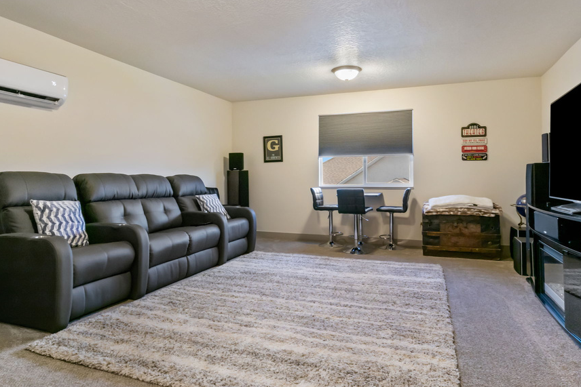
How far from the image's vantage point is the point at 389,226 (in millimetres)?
5326

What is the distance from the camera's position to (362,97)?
5.76 m

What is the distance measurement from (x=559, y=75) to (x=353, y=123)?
265 cm

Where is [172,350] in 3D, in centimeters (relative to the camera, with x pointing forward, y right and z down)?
(208, -66, 88)

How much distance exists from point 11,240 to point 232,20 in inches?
92.7

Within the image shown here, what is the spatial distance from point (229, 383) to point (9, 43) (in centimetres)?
336

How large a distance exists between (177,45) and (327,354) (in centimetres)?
324

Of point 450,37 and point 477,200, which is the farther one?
point 477,200

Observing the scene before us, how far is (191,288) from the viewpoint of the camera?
3293mm

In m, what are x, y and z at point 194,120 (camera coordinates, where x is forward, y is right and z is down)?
(5.59, -1.46, -1.11)

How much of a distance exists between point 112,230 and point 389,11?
2888mm

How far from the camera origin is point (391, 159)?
10661 millimetres

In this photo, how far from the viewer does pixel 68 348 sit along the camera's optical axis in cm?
210

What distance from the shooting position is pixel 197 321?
2.51 meters

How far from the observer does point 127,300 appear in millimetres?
2988

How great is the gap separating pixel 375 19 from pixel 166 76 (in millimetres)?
2975

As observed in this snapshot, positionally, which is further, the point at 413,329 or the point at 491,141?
the point at 491,141

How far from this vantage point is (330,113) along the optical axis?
5.95 m

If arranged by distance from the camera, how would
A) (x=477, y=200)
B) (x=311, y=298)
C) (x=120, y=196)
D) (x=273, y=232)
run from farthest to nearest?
(x=273, y=232) → (x=477, y=200) → (x=120, y=196) → (x=311, y=298)

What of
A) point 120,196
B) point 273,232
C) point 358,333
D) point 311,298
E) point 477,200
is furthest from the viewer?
point 273,232

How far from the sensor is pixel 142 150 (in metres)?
4.62

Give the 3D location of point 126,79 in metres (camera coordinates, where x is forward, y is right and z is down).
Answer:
(4.37, -1.95, -1.35)

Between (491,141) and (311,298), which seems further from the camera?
(491,141)
